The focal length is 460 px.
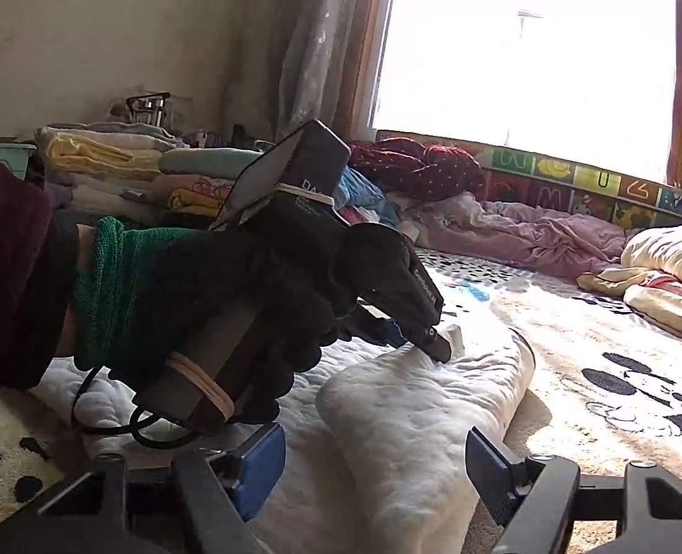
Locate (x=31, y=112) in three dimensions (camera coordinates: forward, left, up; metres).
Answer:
(1.454, 1.232, 0.681)

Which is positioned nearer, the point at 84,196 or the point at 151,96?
the point at 84,196

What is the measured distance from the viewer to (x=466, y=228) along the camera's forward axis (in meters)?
1.41

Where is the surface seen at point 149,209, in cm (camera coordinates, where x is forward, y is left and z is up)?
(64.5, 28.6, 10.5)

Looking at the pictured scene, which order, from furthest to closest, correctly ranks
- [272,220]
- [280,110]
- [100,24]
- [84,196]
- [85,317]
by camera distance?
1. [280,110]
2. [100,24]
3. [84,196]
4. [272,220]
5. [85,317]

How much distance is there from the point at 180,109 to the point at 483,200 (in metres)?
1.48

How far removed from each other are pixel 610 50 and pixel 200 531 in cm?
206.9

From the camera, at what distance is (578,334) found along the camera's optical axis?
612mm

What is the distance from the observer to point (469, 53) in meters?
1.80

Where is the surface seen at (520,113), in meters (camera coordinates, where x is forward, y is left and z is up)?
(1.732, -0.725, 0.695)

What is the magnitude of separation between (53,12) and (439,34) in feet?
5.51

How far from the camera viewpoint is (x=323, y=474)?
223mm

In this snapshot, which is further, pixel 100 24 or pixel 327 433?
pixel 100 24

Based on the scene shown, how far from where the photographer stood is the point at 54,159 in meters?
0.55

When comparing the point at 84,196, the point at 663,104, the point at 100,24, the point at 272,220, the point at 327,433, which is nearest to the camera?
the point at 272,220

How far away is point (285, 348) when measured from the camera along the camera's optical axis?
22.9 centimetres

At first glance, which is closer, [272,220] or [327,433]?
[272,220]

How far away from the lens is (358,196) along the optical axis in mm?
1172

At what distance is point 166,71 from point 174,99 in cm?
15.1

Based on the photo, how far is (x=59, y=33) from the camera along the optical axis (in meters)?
1.45

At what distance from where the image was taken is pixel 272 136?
7.082ft

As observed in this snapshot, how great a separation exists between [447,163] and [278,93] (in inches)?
44.32

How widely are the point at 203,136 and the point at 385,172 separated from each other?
106.2cm
